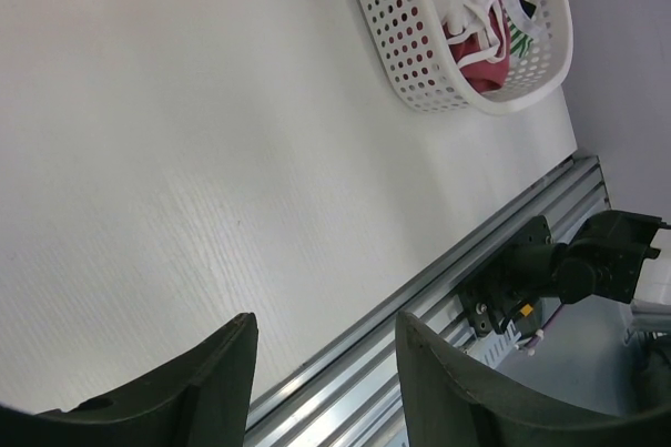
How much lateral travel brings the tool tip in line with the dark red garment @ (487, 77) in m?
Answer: 0.158 metres to the right
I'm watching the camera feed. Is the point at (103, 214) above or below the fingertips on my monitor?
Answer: Above
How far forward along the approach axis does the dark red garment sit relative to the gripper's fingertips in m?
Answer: About 0.335 metres
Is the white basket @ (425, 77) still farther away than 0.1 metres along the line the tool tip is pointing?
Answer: Yes
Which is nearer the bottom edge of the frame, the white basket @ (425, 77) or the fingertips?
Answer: The fingertips
